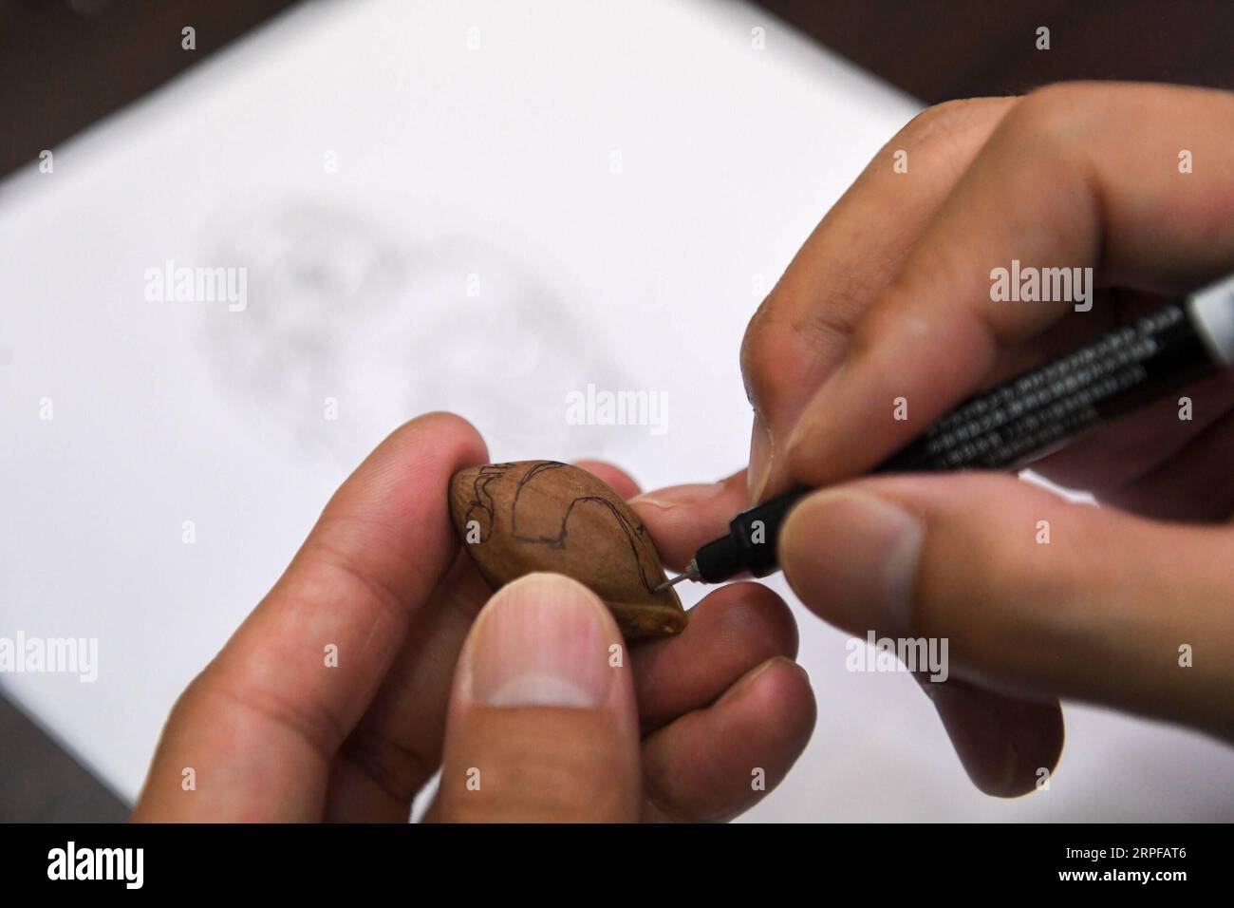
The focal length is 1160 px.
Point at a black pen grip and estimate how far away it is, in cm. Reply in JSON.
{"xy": [1006, 423], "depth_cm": 13.4}
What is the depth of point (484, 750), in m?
0.134
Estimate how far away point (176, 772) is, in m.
0.142
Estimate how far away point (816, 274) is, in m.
0.163
